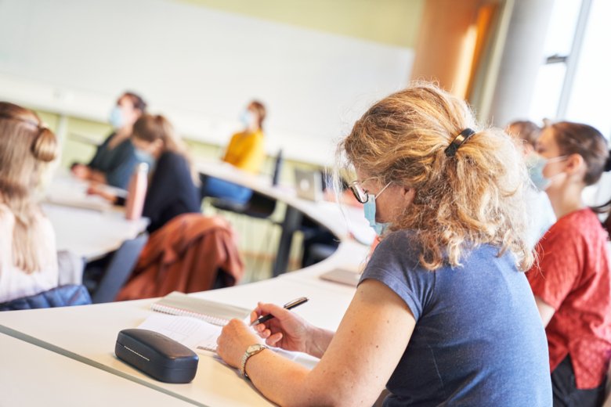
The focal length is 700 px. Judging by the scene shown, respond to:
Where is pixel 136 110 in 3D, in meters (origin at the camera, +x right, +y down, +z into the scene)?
(-1.46, -0.80, 6.04)

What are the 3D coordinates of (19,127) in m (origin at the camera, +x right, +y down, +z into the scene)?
(-0.88, -0.23, 2.14)

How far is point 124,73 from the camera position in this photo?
764 centimetres

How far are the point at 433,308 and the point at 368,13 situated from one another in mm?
6748

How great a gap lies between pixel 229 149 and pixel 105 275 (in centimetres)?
435

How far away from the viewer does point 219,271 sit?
10.1ft

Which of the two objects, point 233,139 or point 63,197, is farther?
point 233,139

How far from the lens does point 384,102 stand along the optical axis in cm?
141

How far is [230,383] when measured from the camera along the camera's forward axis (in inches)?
54.0

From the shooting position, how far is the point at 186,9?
7566 millimetres

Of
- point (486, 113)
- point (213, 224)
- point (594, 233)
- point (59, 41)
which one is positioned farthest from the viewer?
point (59, 41)

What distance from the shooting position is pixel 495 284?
1.31 meters

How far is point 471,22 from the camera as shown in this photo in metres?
6.94

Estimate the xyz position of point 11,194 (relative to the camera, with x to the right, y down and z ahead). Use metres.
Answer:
(-0.88, -0.03, 2.10)

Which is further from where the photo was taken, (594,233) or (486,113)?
(486,113)

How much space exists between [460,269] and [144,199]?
313cm

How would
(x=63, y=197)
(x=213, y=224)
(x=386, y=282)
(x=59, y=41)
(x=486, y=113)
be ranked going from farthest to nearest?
1. (x=59, y=41)
2. (x=486, y=113)
3. (x=63, y=197)
4. (x=213, y=224)
5. (x=386, y=282)

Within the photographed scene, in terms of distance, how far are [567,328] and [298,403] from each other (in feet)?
4.00

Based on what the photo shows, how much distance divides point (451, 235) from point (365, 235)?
2.61m

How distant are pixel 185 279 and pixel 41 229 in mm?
974

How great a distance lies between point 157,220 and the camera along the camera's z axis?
14.0 feet

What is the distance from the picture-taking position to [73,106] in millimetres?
7582

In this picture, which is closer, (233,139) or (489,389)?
(489,389)
